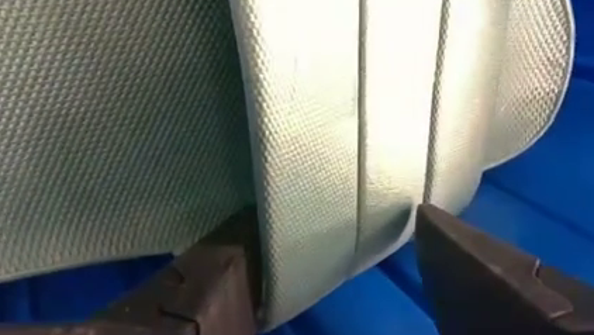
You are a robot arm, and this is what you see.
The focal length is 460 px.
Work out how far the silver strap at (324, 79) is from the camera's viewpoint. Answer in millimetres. approx. 88 mm
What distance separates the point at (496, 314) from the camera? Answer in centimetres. approx. 7.4 cm
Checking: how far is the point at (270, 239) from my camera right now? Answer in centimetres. approx. 9.5 cm
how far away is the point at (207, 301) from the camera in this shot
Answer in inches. approx. 2.5 in
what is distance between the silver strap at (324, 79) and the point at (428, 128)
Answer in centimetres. approx. 3.5 cm
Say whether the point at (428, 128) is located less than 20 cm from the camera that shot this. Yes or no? yes
